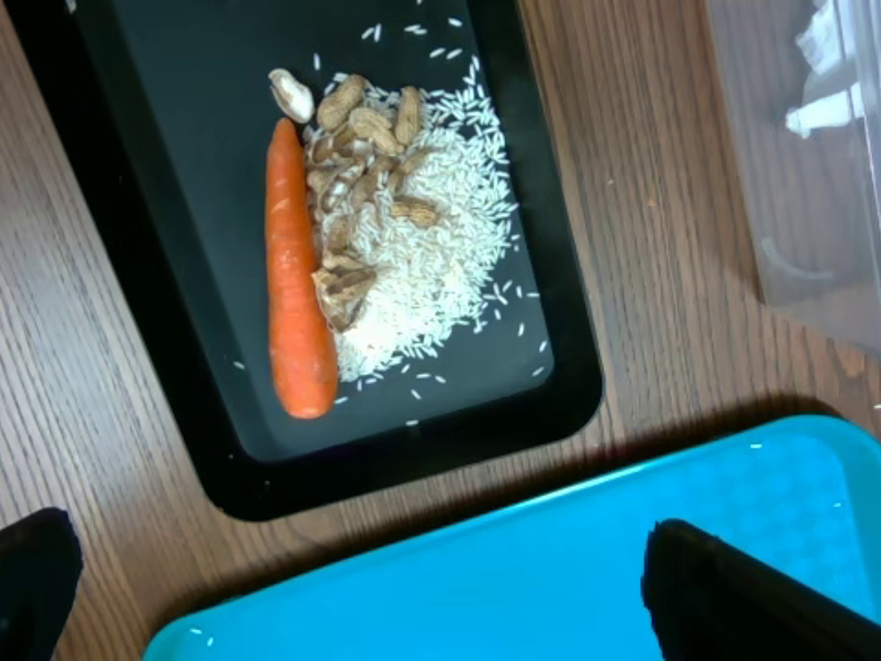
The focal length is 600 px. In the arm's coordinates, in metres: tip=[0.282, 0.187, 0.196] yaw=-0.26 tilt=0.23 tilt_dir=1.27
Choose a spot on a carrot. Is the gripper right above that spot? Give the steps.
Carrot: at (301, 347)
Spot straight below the gripper: (359, 318)
Offset right in the picture ≈ -0.026 m
Offset up in the picture ≈ -0.013 m
Picture right, in the arm's axes = (cos(yaw), sin(yaw)) = (cos(-0.26), sin(-0.26)) = (0.966, -0.257)
Picture up, in the arm's axes = (-sin(yaw), cos(yaw)) = (0.257, 0.966)
Move = offset right × picture right + offset up × picture up = -0.026 × (0.966, -0.257) + (-0.013) × (0.257, 0.966) = (-0.028, -0.006) m
Target = tip + move = (0.282, 0.187) + (-0.028, -0.006) = (0.254, 0.181) m
Distance to move = √((-0.028)² + (-0.006)²) = 0.029 m
Lined up (within 0.02 m)? 0.029 ≥ 0.02, so no
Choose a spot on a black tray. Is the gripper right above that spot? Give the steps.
Black tray: at (151, 67)
Spot straight below the gripper: (359, 318)
Offset right in the picture ≈ -0.094 m
Offset up in the picture ≈ 0.109 m
Picture right, in the arm's axes = (cos(yaw), sin(yaw)) = (cos(-0.26), sin(-0.26)) = (0.966, -0.257)
Picture up, in the arm's axes = (-sin(yaw), cos(yaw)) = (0.257, 0.966)
Move = offset right × picture right + offset up × picture up = -0.094 × (0.966, -0.257) + 0.109 × (0.257, 0.966) = (-0.063, 0.129) m
Target = tip + move = (0.282, 0.187) + (-0.063, 0.129) = (0.219, 0.316) m
Distance to move = √((-0.063)² + 0.129²) = 0.144 m
Lined up (within 0.02 m)? 0.144 ≥ 0.02, so no
